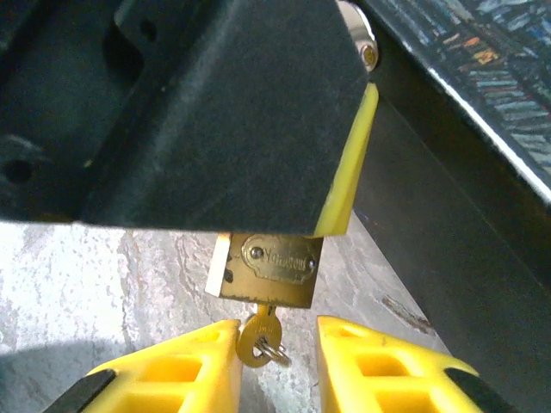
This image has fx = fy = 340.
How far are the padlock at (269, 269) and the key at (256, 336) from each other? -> About 0.8 inches.
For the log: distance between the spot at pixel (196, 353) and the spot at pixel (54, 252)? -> My estimate is 4.7 inches.
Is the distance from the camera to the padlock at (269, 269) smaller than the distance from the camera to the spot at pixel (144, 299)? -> yes
